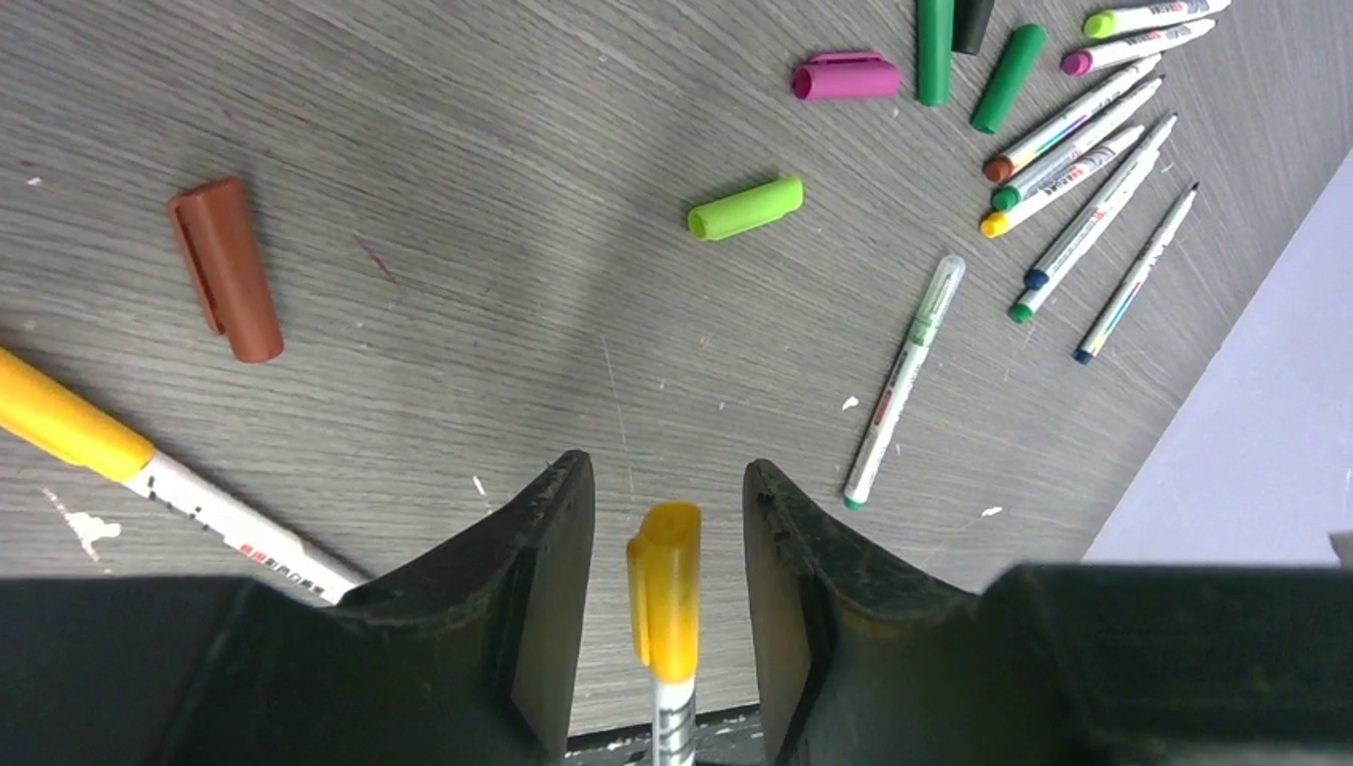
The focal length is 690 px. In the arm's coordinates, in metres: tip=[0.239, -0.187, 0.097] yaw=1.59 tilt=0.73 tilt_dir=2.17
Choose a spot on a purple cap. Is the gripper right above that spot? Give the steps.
Purple cap: at (838, 75)
Where the gripper would land: (502, 340)
Offset right in the image ~ 0.119 m
Offset up in the image ~ 0.069 m
Image right, in the arm's axes = (cos(yaw), sin(yaw)) = (cos(1.59), sin(1.59)) = (-0.019, 1.000)
Image up, in the arm's axes = (-sin(yaw), cos(yaw)) = (-1.000, -0.019)
Move = offset right * image right + offset up * image up = 0.119 * (-0.019, 1.000) + 0.069 * (-1.000, -0.019) = (-0.071, 0.118) m
New position = tip + move = (0.239, -0.187) + (-0.071, 0.118) = (0.168, -0.069) m
Distance to move = sqrt((-0.071)**2 + 0.118**2) = 0.138 m
Lined up (within 0.02 m)? 0.138 >= 0.02, so no
